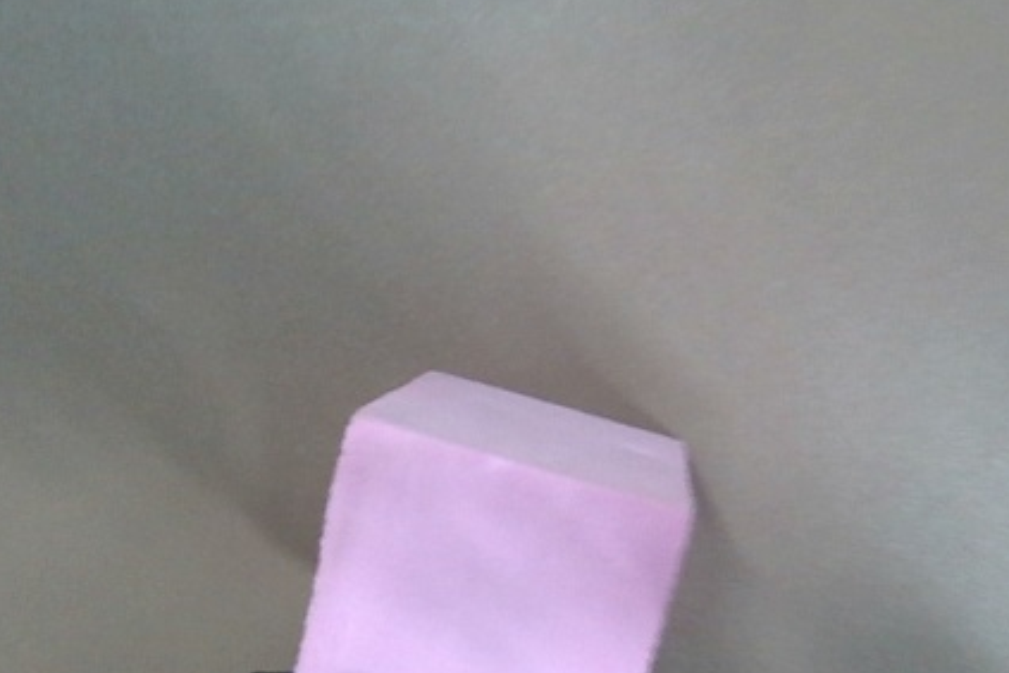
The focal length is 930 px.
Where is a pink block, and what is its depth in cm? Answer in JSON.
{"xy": [504, 545], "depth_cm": 15.6}
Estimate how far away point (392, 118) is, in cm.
20.7
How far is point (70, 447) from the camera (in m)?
0.219
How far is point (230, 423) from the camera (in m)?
0.218
